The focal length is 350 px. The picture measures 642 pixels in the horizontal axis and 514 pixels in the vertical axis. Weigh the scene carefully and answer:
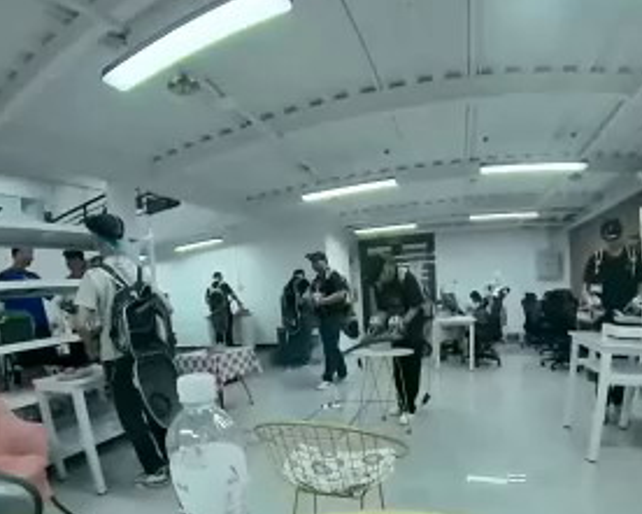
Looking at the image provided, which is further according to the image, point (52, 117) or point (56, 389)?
point (52, 117)

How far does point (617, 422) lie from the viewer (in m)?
2.319

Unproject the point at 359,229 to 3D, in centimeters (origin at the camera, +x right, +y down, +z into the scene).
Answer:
(62.6, -46.3, 597.1)

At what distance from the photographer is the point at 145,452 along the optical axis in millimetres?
1793

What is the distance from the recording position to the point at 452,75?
301.4 cm

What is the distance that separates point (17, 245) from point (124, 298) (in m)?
1.732

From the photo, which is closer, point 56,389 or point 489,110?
point 56,389

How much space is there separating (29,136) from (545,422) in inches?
214.03

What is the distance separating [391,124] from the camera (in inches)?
153.26

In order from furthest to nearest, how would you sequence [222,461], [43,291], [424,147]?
[424,147] > [43,291] > [222,461]

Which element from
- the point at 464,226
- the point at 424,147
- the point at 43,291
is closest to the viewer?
the point at 43,291

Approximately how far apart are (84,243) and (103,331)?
5.430ft

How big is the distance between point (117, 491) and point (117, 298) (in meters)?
1.290

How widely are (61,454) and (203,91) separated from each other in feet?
9.494

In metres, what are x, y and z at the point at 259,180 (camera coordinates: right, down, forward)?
(-0.870, -1.124, 5.229)

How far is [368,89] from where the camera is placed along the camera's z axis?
10.706ft

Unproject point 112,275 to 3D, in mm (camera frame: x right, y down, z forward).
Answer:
(-1187, 48, 1860)

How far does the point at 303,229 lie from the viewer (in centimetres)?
566.1

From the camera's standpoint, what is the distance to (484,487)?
5.349ft

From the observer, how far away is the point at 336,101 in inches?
134.55

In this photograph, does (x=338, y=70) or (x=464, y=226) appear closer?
(x=338, y=70)

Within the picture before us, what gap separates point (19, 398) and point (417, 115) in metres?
4.314

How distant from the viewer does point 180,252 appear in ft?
18.835
